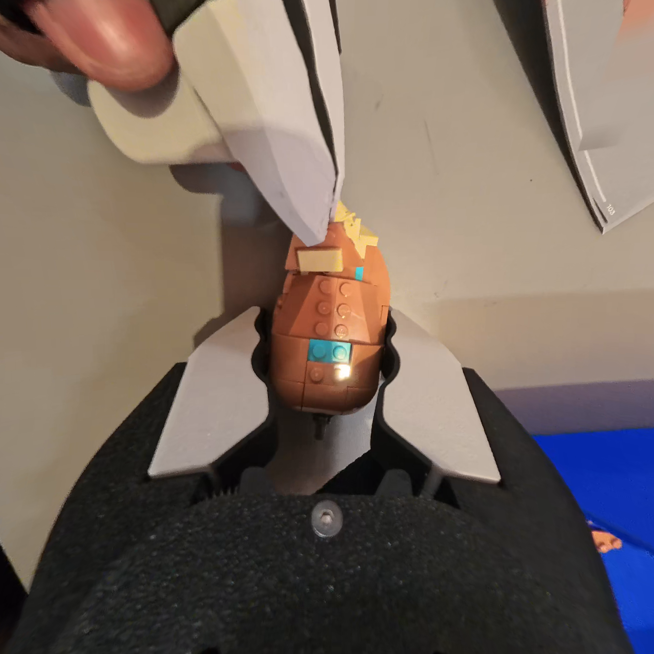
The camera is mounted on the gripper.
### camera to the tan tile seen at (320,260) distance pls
0.097 metres.

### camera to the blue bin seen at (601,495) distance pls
0.106 metres.

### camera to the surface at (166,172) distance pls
0.135 metres.

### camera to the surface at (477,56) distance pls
0.133 metres.

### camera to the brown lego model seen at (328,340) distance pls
0.103 metres.

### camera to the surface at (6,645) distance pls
0.152 metres.

